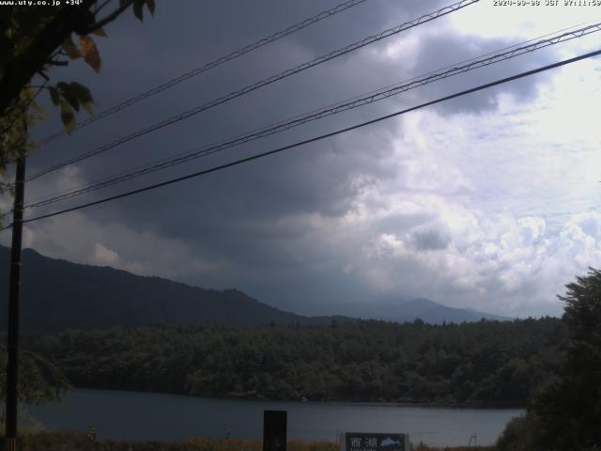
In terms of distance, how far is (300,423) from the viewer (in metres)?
50.7

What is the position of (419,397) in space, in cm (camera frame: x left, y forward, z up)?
(-1195, 7188, -1733)

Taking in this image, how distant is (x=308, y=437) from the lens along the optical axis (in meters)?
40.6

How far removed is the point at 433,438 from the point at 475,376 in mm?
30257

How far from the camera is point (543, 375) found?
54.5m

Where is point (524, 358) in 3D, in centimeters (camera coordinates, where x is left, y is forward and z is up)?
(-1946, 6209, -1155)

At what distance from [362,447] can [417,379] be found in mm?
59197

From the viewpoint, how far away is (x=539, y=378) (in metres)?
53.9

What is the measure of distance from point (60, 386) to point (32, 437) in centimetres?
219

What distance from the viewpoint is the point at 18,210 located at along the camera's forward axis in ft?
63.2

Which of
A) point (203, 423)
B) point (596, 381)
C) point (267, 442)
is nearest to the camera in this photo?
point (267, 442)

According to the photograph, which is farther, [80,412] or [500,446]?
[80,412]

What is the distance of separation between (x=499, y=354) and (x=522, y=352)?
235 centimetres

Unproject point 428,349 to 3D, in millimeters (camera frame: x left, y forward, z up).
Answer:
(-13600, 75812, -13101)

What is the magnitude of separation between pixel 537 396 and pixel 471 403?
4665 cm

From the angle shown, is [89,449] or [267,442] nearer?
[267,442]

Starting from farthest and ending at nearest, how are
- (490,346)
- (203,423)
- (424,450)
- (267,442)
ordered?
(490,346) → (203,423) → (424,450) → (267,442)

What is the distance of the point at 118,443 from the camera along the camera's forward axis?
2409 cm

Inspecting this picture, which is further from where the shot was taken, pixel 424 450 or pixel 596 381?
pixel 424 450

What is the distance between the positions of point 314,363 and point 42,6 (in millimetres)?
77393

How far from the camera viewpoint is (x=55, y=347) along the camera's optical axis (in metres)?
66.4

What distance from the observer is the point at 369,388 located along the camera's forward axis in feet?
247

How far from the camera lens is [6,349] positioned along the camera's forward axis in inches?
923
